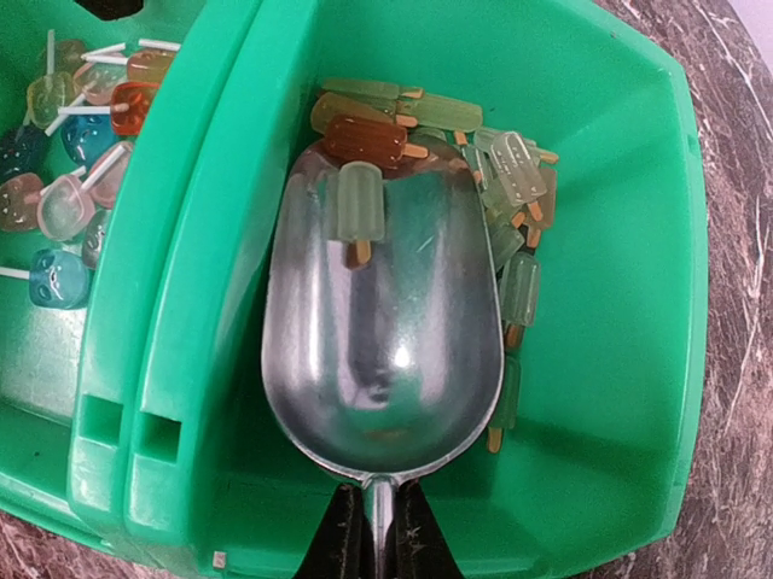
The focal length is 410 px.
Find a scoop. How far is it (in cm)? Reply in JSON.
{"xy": [382, 352], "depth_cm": 10.8}
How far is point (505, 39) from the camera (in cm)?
10.0
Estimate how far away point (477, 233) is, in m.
0.12
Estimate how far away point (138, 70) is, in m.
0.11
